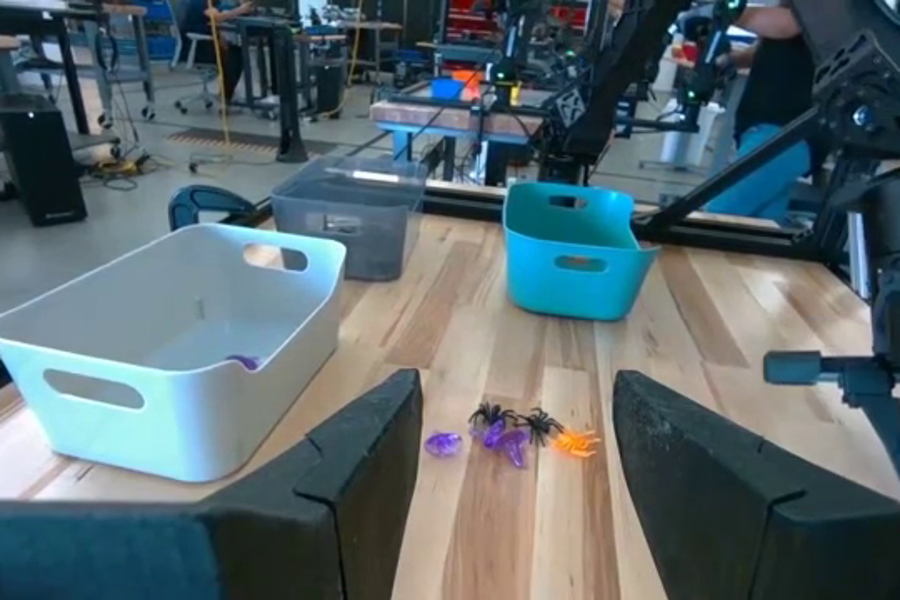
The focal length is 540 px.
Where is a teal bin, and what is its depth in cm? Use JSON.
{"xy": [579, 264], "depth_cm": 50.1}
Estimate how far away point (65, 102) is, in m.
3.62
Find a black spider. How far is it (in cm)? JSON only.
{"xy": [539, 422], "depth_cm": 37.2}
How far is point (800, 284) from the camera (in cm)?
64.3
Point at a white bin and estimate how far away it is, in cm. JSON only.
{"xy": [94, 385], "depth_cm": 28.5}
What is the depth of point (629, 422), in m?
0.10
